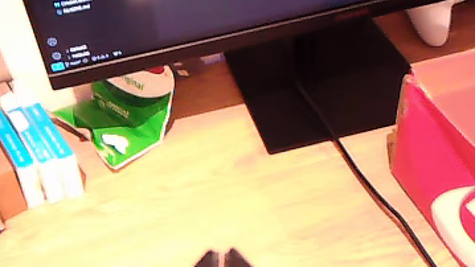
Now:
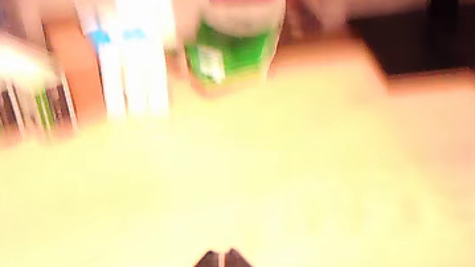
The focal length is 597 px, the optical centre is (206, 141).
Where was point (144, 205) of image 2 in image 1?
out of view
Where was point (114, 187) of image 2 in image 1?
out of view
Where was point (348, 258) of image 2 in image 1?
out of view
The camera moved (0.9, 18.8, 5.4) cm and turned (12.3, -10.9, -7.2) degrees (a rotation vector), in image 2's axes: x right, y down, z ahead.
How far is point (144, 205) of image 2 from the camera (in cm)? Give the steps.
In image 1: out of view, so can't triangulate
Depth by eye ≈ 37.8 cm
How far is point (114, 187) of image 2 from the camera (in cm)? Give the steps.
In image 1: out of view, so can't triangulate
Depth by eye ≈ 40.1 cm
